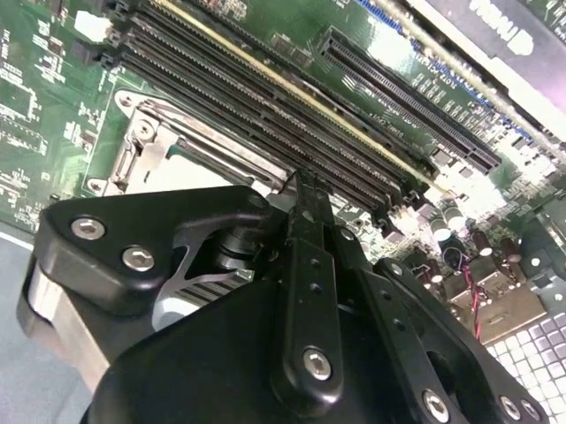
Along the camera's depth axis, how much farther is pixel (561, 192) than pixel (322, 24)?
~3.4 cm
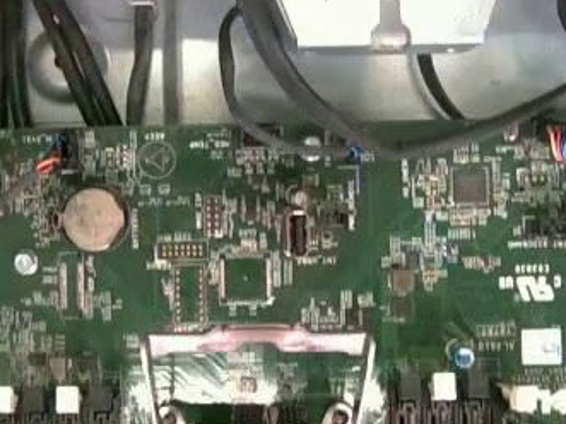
Along the camera's depth axis, how much farther is pixel (493, 147) than pixel (296, 31)?
~8.8 cm
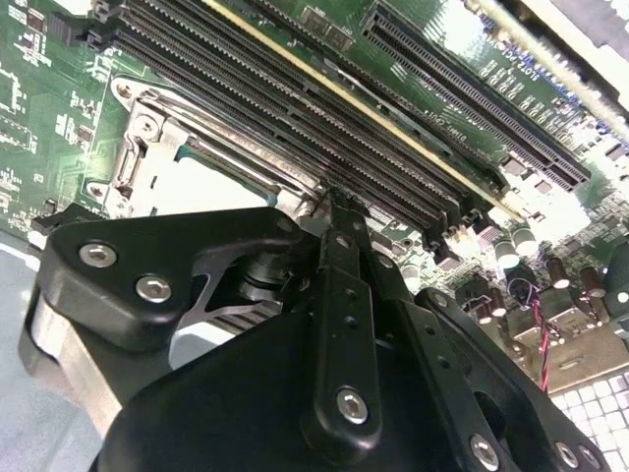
Along the camera's depth axis, how much farther is pixel (40, 247) than pixel (596, 142)?
~4.8 cm
